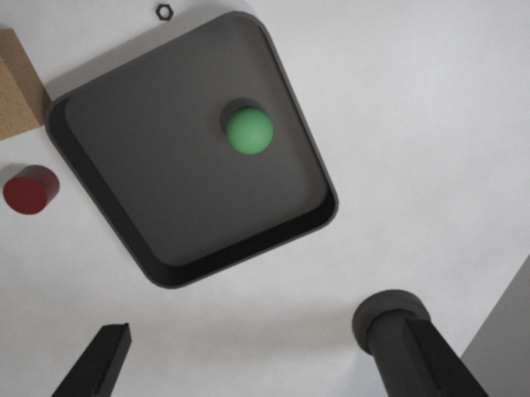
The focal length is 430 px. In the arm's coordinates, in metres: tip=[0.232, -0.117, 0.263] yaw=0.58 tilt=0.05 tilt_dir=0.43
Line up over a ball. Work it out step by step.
Ball: pixel (249, 130)
Going straight down, the gripper lands at: (249, 129)
Gap right in the picture ≈ 0.000 m
Gap up in the picture ≈ -0.001 m
Picture right, in the arm's axes = (cos(yaw), sin(yaw)) = (cos(0.58), sin(0.58)) = (0.836, 0.548)
Picture up, in the arm's axes = (-sin(yaw), cos(yaw)) = (-0.548, 0.836)
Move = gap right · picture right + gap up · picture up = 0.000 · (0.836, 0.548) + (-0.001) · (-0.548, 0.836) = (0.001, -0.001) m
Goal = tip + move = (0.232, -0.117) + (0.001, -0.001) = (0.233, -0.118) m
Distance to move = √(0.001² + (-0.001)²) = 0.001 m
Lined up before moving (within 0.02 m)? 0.001 < 0.02, so yes
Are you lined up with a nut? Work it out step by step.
Nut: pixel (160, 16)
Going straight down, the gripper lands at: (249, 129)
Gap right in the picture ≈ -0.070 m
Gap up in the picture ≈ 0.089 m
Picture right, in the arm's axes = (cos(yaw), sin(yaw)) = (cos(0.58), sin(0.58)) = (0.836, 0.548)
Picture up, in the arm's axes = (-sin(yaw), cos(yaw)) = (-0.548, 0.836)
Move = gap right · picture right + gap up · picture up = -0.070 · (0.836, 0.548) + 0.089 · (-0.548, 0.836) = (-0.107, 0.036) m
Goal = tip + move = (0.232, -0.117) + (-0.107, 0.036) = (0.125, -0.081) m
Distance to move = √((-0.107)² + 0.036²) = 0.113 m
Lined up (within 0.02 m)? 0.113 ≥ 0.02, so no
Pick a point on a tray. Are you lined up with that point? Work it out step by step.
Tray: pixel (185, 156)
Going straight down, the gripper lands at: (249, 129)
Gap right in the picture ≈ -0.061 m
Gap up in the picture ≈ -0.037 m
Picture right, in the arm's axes = (cos(yaw), sin(yaw)) = (cos(0.58), sin(0.58)) = (0.836, 0.548)
Picture up, in the arm's axes = (-sin(yaw), cos(yaw)) = (-0.548, 0.836)
Move = gap right · picture right + gap up · picture up = -0.061 · (0.836, 0.548) + (-0.037) · (-0.548, 0.836) = (-0.031, -0.064) m
Goal = tip + move = (0.232, -0.117) + (-0.031, -0.064) = (0.201, -0.181) m
Distance to move = √((-0.031)² + (-0.064)²) = 0.071 m
Lined up (within 0.02 m)? 0.071 ≥ 0.02, so no
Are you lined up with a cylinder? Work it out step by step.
Cylinder: pixel (31, 189)
Going straight down, the gripper lands at: (249, 129)
Gap right in the picture ≈ -0.198 m
Gap up in the picture ≈ -0.053 m
Picture right, in the arm's axes = (cos(yaw), sin(yaw)) = (cos(0.58), sin(0.58)) = (0.836, 0.548)
Picture up, in the arm's axes = (-sin(yaw), cos(yaw)) = (-0.548, 0.836)
Move = gap right · picture right + gap up · picture up = -0.198 · (0.836, 0.548) + (-0.053) · (-0.548, 0.836) = (-0.136, -0.153) m
Goal = tip + move = (0.232, -0.117) + (-0.136, -0.153) = (0.096, -0.270) m
Distance to move = √((-0.136)² + (-0.153)²) = 0.205 m
Lined up (within 0.02 m)? 0.205 ≥ 0.02, so no
